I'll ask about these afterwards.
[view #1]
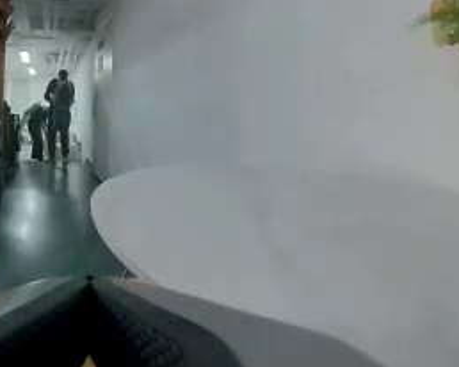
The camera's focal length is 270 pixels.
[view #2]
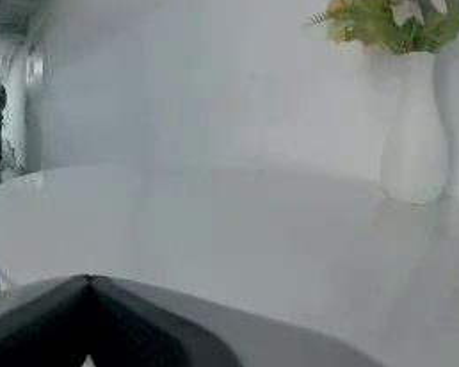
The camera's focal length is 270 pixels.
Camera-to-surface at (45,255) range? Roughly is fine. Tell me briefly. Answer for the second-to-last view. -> It's about 5 ft away.
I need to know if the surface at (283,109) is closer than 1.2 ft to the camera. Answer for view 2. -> No
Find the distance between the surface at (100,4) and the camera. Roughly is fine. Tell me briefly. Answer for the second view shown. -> The depth is 4 ft.
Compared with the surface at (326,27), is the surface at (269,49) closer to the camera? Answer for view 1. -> No
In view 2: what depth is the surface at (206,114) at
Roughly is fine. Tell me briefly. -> 3 ft.
